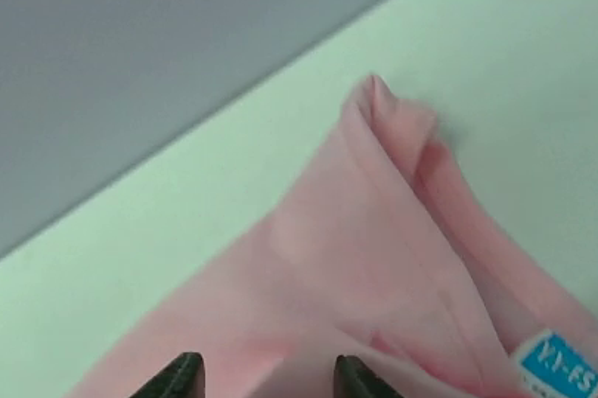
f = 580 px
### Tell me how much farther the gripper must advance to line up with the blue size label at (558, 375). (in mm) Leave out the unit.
7

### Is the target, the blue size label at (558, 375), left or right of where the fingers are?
right

